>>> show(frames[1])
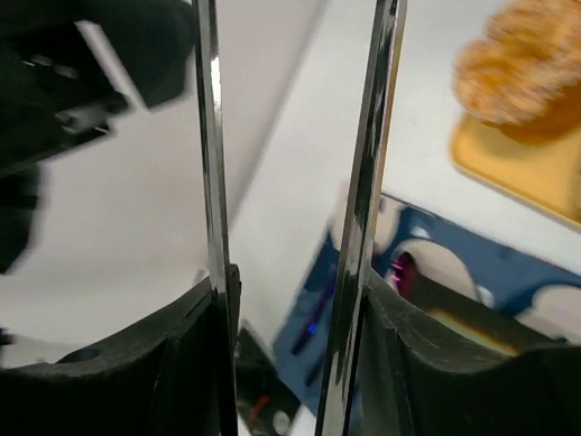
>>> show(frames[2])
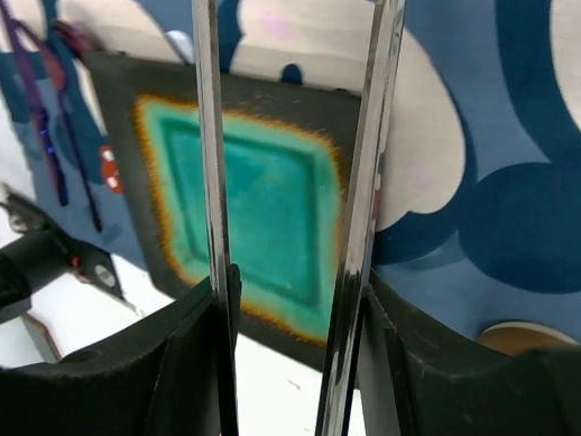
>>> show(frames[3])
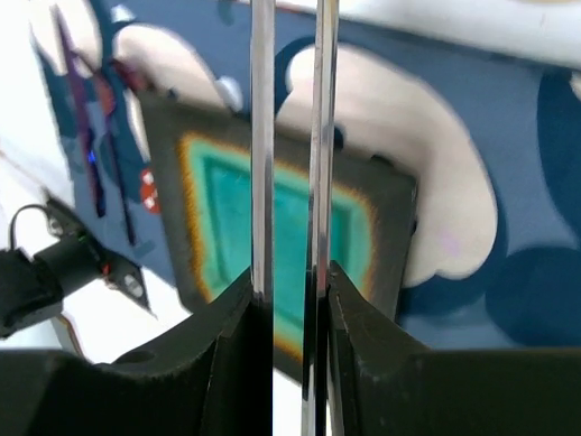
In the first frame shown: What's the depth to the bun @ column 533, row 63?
approx. 14.4 inches
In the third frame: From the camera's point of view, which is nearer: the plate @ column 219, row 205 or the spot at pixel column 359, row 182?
the spot at pixel column 359, row 182
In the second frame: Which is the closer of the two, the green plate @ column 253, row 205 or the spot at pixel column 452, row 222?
the spot at pixel column 452, row 222
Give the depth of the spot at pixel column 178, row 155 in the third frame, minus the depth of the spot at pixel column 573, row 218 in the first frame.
-1.9 inches
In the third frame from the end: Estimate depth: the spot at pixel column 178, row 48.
approx. 6.6 inches
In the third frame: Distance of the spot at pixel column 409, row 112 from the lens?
approx. 7.9 inches
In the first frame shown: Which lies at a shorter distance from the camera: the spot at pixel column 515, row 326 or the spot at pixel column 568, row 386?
the spot at pixel column 568, row 386
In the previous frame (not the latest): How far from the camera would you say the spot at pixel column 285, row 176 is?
approx. 10.2 inches
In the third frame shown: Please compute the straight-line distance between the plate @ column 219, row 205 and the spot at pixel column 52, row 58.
approx. 8.8 inches
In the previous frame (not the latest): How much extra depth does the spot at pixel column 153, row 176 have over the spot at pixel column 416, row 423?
approx. 10.8 inches
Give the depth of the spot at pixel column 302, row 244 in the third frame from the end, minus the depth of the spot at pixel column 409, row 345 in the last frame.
23.2 inches
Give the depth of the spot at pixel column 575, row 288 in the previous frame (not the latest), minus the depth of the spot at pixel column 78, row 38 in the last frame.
-6.1 inches
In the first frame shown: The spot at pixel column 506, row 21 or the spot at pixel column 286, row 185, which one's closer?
the spot at pixel column 506, row 21
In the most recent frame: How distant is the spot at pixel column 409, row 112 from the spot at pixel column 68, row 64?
approx. 12.6 inches
